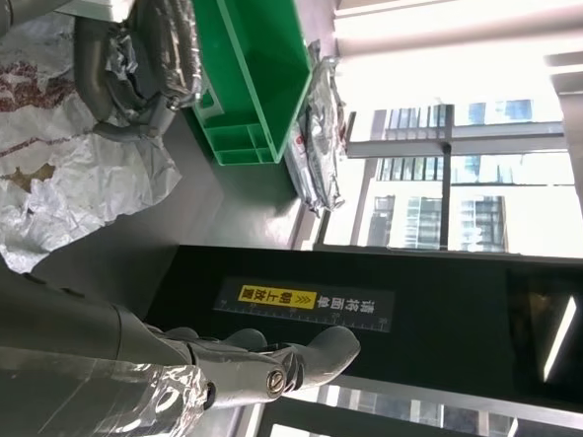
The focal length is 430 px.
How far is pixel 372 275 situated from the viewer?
47.4cm

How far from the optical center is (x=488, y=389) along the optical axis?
0.37 metres

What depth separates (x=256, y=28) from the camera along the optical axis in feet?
2.75

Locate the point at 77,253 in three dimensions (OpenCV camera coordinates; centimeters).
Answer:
(-22.0, 3.5, 41.5)

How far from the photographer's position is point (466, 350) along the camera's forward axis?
0.40 meters

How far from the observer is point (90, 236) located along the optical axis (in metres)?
0.43

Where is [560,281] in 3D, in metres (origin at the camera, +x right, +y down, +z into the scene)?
(0.251, 0.060, 0.422)

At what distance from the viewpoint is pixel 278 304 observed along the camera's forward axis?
18.92 inches

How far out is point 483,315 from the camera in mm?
416

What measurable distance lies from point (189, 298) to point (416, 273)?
0.27 m

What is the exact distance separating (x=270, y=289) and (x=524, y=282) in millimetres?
257

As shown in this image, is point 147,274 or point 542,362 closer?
point 542,362

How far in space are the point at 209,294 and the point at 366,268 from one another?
190 millimetres

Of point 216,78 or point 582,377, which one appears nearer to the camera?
point 582,377

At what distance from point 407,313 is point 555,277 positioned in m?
0.14

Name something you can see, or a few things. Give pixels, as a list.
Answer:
- crumpled pale grey parcel [59, 172]
- green delivery box [256, 73]

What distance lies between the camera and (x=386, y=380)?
15.63 inches
